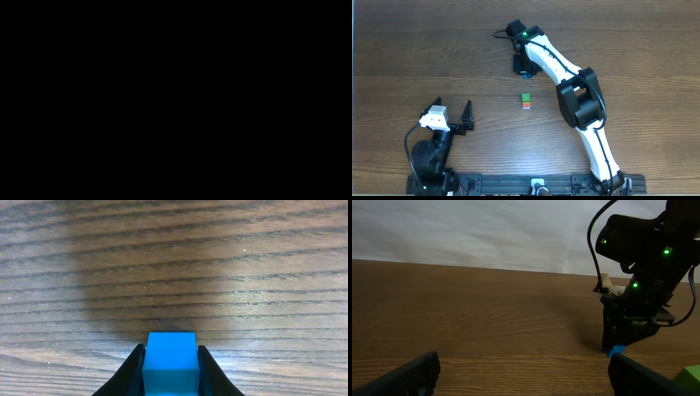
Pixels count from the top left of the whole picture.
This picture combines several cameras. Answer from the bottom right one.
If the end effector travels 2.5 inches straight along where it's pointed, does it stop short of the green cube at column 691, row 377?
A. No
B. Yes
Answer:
B.
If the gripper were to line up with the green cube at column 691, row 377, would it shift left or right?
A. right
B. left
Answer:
A.
